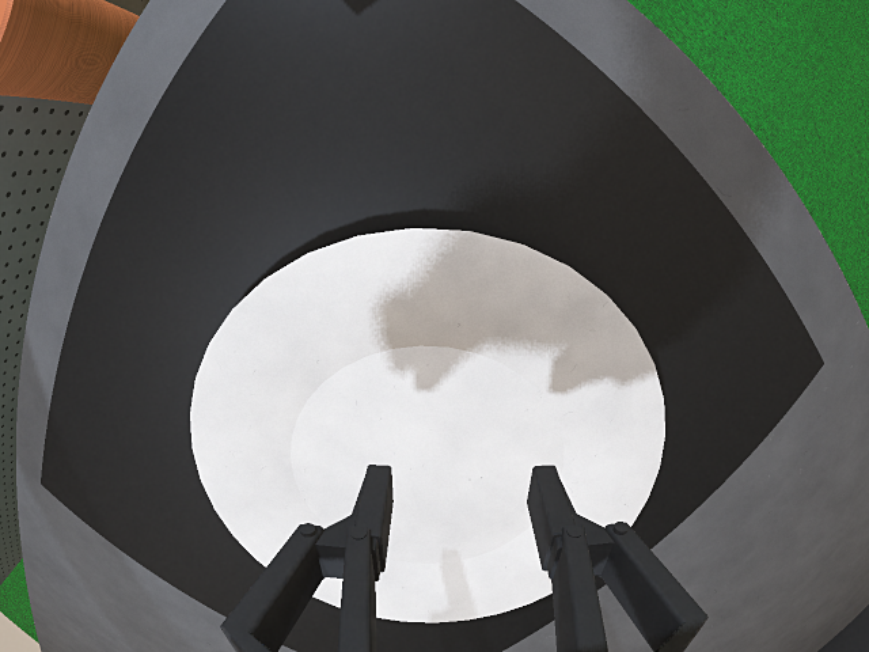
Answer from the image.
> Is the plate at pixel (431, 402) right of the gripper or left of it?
Confirmed: left.
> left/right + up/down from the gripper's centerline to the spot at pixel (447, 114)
Roughly 5mm to the left and 130mm up.
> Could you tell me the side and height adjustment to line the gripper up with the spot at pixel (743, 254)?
149mm to the right and 76mm up, then it's aligned.
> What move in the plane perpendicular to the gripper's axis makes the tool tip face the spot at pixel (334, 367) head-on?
56mm to the left and 19mm up, then it's aligned.
